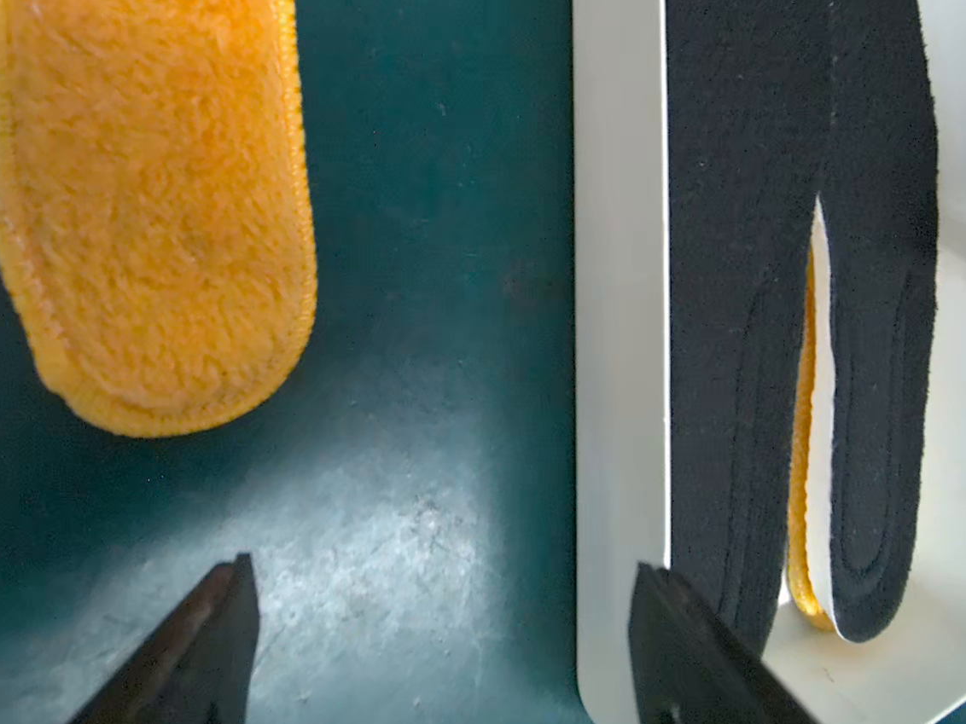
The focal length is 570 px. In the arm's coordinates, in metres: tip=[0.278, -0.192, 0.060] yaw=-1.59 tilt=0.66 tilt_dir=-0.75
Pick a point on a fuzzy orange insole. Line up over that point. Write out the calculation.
Fuzzy orange insole: pixel (143, 89)
Where the gripper would land: (354, 501)
Error right in the image ~ -0.045 m
Error up in the image ~ 0.085 m
Image right, in the arm's axes = (cos(yaw), sin(yaw)) = (cos(-1.59), sin(-1.59)) = (-0.019, -1.000)
Image up, in the arm's axes = (-sin(yaw), cos(yaw)) = (1.000, -0.019)
Move = error right * image right + error up * image up = -0.045 * (-0.019, -1.000) + 0.085 * (1.000, -0.019) = (0.086, 0.043) m
New position = tip + move = (0.278, -0.192) + (0.086, 0.043) = (0.364, -0.149) m
Length of the move = sqrt(0.086**2 + 0.043**2) = 0.096 m
Lined up to begin with (within 0.02 m)? 0.096 >= 0.02, so no
